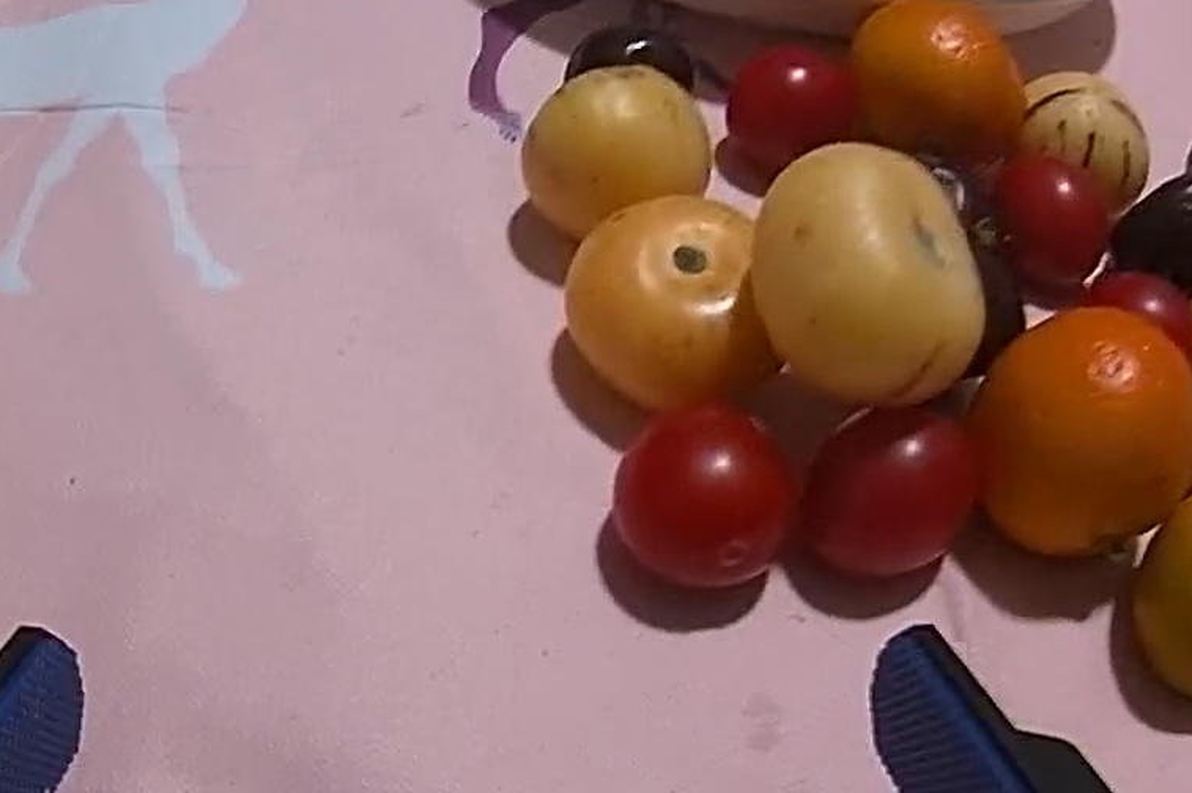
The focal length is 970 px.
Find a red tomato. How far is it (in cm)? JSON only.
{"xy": [703, 494], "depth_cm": 14.6}
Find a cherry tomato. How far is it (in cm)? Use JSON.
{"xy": [1052, 210], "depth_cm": 18.6}
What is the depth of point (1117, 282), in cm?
17.0
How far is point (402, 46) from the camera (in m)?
0.272
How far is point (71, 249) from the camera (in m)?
0.220
